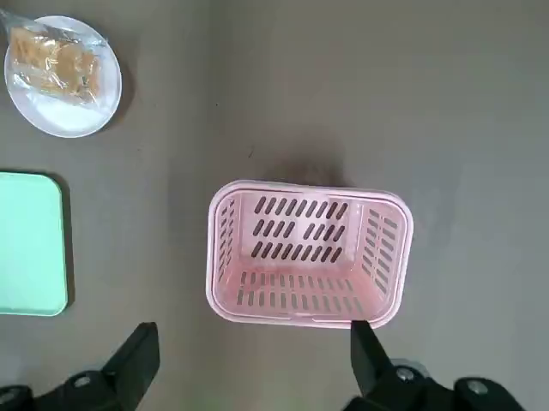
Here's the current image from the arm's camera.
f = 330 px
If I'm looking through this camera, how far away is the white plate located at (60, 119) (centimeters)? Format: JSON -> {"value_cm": 55.7}
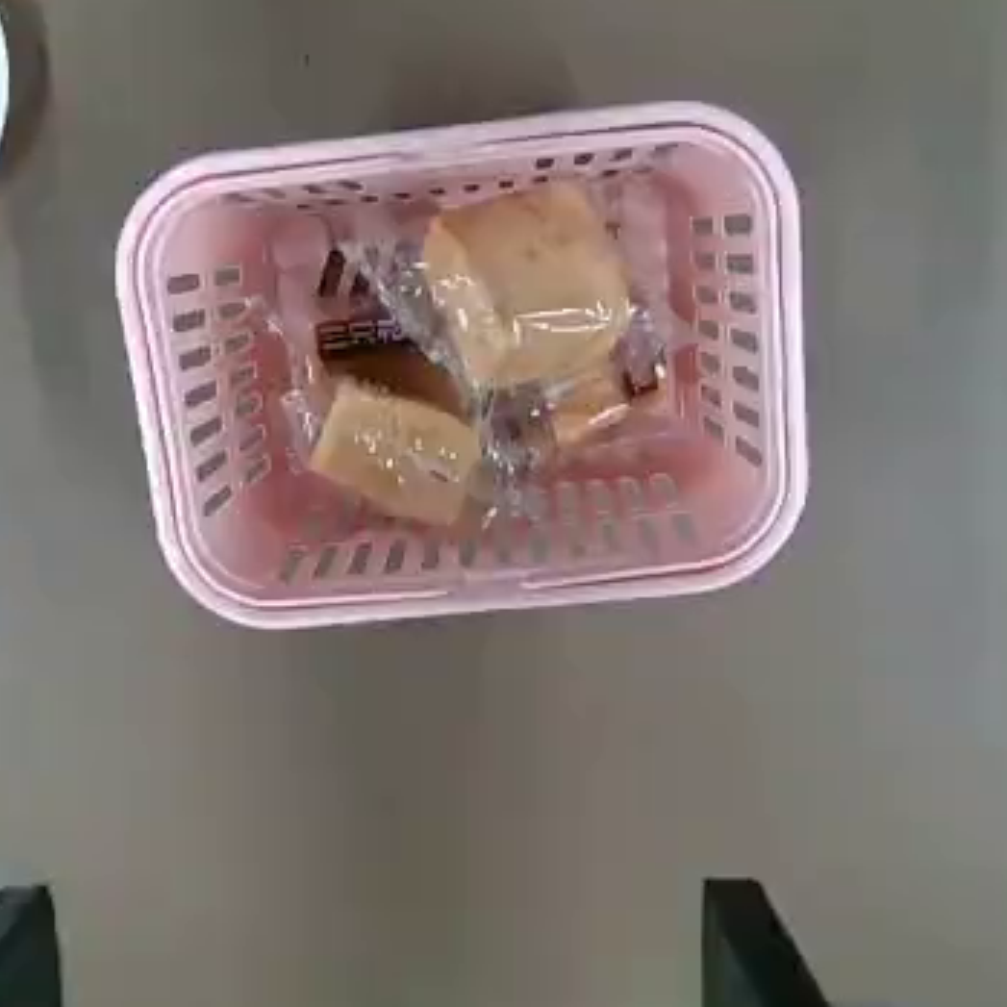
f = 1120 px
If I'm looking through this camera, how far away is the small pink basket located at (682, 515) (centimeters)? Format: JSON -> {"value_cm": 51.8}
